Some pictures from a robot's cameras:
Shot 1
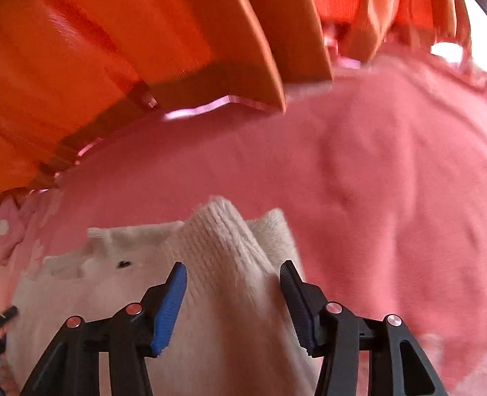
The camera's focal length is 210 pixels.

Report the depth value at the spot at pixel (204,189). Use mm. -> 213
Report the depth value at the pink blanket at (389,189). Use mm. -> 156
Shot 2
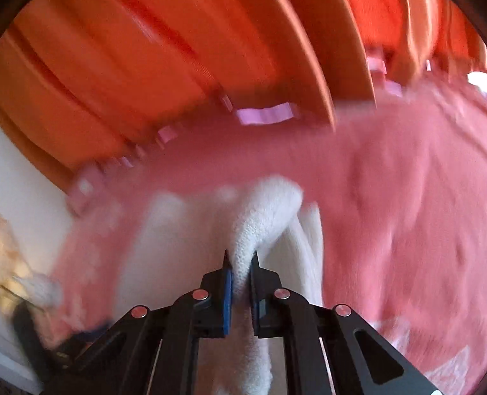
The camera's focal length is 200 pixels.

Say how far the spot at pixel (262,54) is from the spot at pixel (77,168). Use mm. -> 775
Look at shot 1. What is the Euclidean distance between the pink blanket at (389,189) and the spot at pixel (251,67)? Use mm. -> 212
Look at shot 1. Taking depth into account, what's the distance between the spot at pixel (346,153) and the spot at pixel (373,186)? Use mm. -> 45
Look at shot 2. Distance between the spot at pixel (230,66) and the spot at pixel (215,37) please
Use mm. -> 73
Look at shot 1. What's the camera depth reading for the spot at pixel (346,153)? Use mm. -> 189
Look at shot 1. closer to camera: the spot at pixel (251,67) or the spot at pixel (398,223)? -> spot at pixel (398,223)
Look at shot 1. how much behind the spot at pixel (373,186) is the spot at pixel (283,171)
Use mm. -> 36
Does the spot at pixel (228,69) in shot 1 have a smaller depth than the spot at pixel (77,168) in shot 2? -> yes
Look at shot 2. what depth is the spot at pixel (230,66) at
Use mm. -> 339
